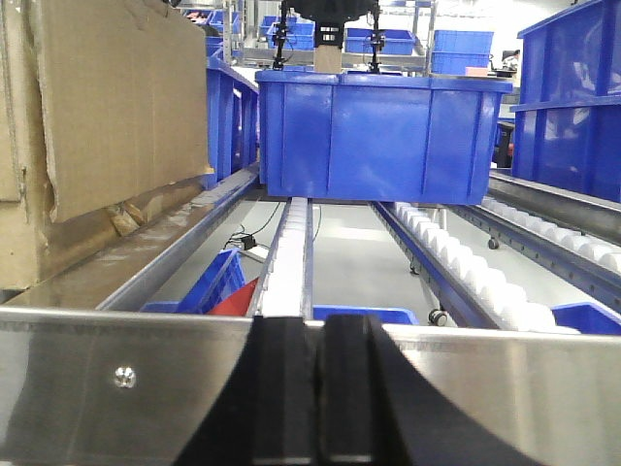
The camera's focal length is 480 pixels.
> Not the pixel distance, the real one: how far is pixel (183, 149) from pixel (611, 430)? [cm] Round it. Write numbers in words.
forty-four centimetres
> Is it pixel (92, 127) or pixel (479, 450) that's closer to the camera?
pixel (479, 450)
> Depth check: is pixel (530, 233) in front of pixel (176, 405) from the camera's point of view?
no
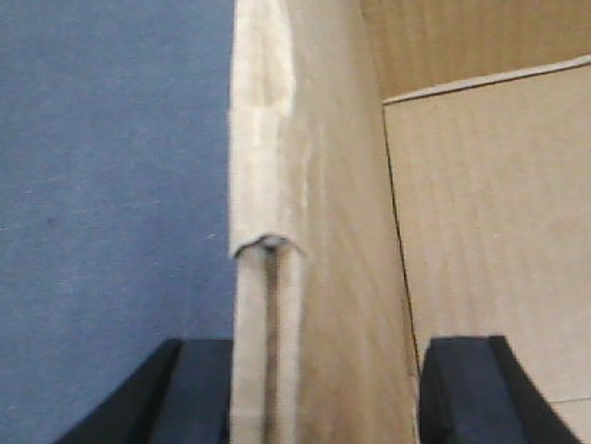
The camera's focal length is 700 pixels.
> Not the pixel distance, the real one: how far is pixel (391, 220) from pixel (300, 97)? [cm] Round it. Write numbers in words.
nineteen centimetres
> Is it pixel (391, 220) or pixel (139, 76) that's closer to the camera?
pixel (391, 220)
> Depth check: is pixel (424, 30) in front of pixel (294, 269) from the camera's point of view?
no
